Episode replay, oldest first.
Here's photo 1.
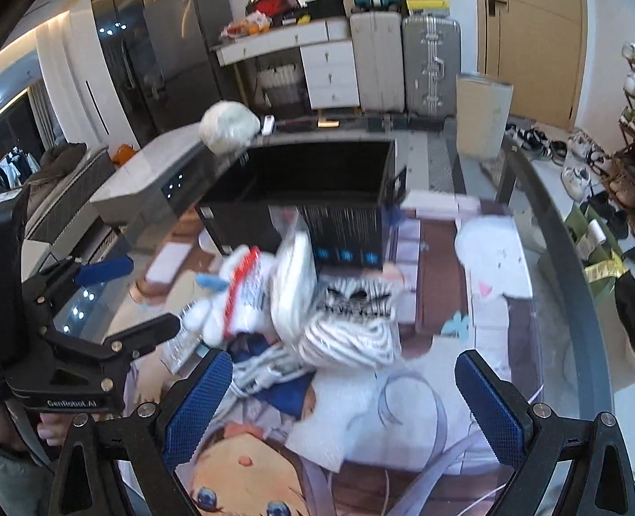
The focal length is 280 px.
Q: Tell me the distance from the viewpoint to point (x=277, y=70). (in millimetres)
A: 1569
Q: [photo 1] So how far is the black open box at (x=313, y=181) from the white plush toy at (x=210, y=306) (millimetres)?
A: 200
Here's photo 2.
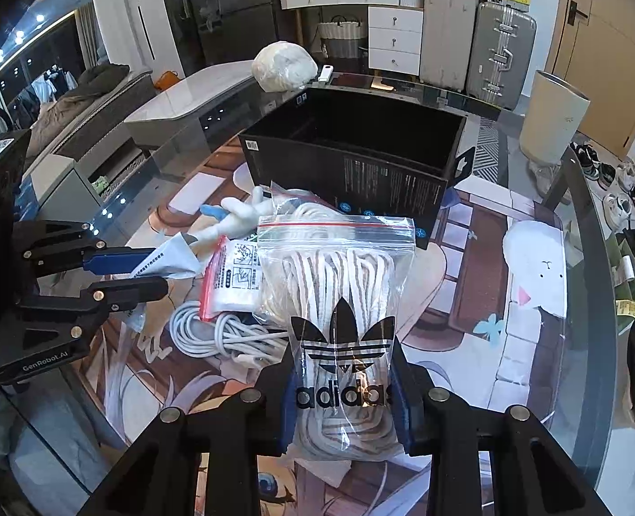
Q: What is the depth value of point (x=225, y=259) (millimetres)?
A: 178
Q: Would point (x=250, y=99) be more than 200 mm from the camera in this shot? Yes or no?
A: Yes.
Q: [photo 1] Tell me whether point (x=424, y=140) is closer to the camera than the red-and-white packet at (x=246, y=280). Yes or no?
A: No.
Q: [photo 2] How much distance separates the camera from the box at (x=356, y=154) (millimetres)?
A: 175
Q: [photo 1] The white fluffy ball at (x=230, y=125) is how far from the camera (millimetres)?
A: 484
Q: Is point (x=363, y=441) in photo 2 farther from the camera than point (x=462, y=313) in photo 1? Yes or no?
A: No.
